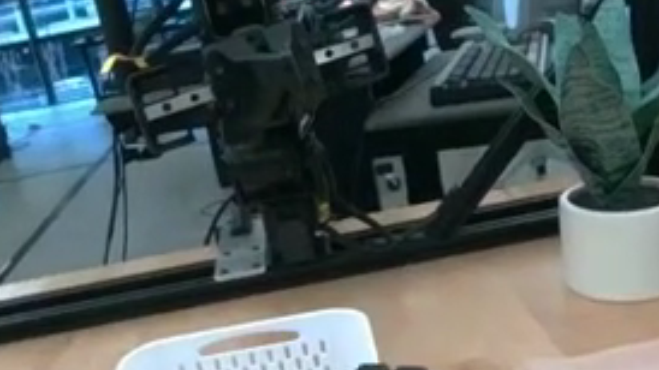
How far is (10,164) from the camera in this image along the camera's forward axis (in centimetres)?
529.3

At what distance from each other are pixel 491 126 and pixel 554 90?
0.480 meters

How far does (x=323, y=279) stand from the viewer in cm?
74.7

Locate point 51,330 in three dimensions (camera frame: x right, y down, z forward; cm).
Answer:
(-27.0, 14.1, 74.2)

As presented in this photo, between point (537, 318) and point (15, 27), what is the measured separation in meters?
4.745

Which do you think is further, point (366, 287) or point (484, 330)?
point (366, 287)

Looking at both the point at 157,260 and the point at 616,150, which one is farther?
the point at 157,260

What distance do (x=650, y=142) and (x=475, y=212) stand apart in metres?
0.244

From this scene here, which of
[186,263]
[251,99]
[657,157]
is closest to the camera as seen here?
[251,99]

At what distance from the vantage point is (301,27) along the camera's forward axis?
23.83 inches

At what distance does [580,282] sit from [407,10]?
0.964 meters

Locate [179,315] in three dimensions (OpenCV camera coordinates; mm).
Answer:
(-143, 125, 730)

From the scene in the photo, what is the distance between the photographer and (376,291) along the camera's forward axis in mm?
701

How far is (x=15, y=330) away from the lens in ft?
2.438

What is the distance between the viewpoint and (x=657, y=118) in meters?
0.587

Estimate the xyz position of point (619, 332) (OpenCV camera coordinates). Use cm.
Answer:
(21.0, 10.7, 55.6)

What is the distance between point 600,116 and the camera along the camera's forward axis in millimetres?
574

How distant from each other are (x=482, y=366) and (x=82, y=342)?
0.376m

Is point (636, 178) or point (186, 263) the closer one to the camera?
point (636, 178)

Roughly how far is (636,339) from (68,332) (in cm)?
51.0

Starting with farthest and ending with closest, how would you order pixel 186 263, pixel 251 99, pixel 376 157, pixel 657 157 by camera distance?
pixel 376 157
pixel 186 263
pixel 657 157
pixel 251 99

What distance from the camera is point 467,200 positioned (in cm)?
75.6

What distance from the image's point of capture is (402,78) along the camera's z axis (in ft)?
4.327
